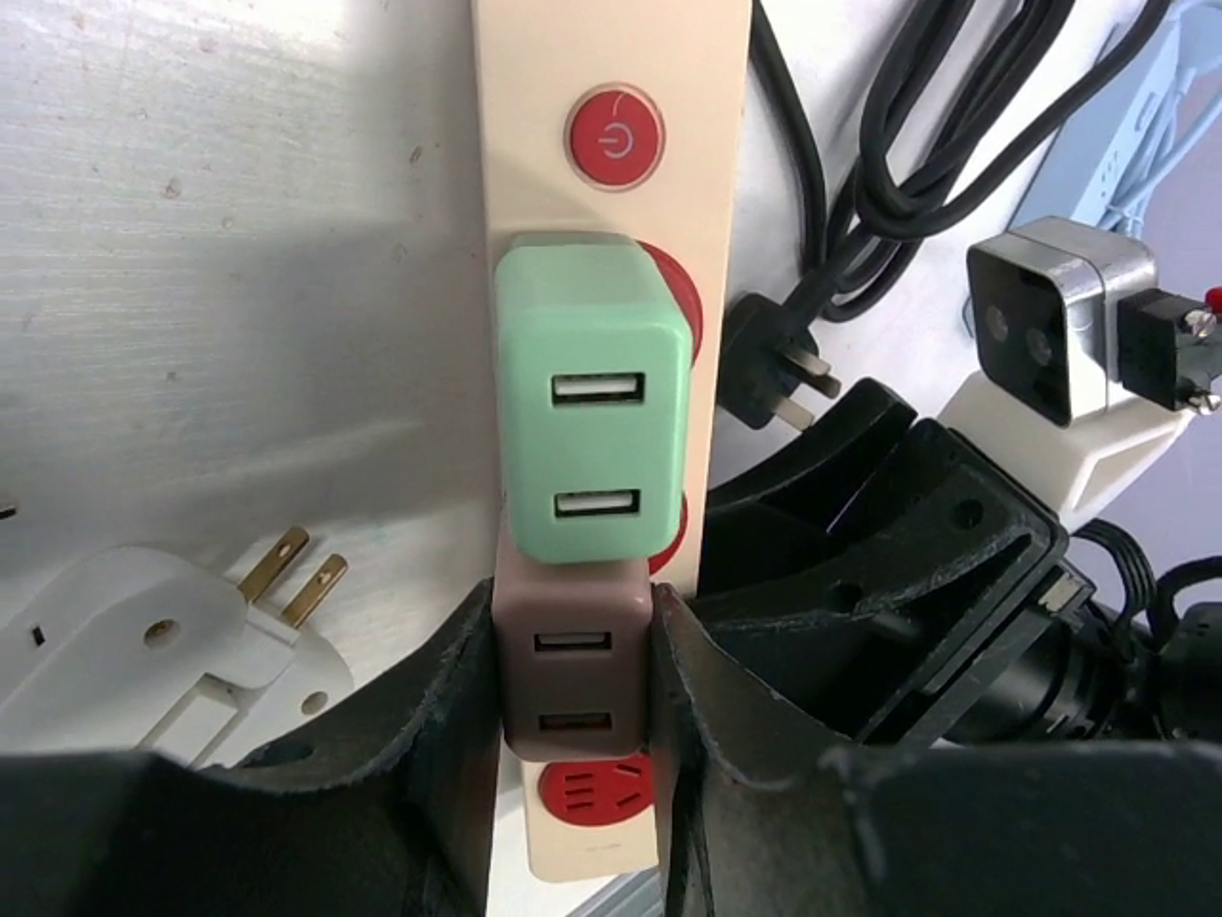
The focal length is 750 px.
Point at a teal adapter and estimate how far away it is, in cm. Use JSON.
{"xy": [592, 325], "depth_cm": 9.7}
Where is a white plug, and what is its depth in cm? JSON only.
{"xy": [142, 650], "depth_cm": 13.1}
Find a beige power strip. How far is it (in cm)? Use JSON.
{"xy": [608, 96], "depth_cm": 11.6}
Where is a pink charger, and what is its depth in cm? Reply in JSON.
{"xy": [569, 621], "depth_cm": 11.9}
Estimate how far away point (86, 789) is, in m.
0.033
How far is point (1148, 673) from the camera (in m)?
0.202
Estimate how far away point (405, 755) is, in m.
0.070
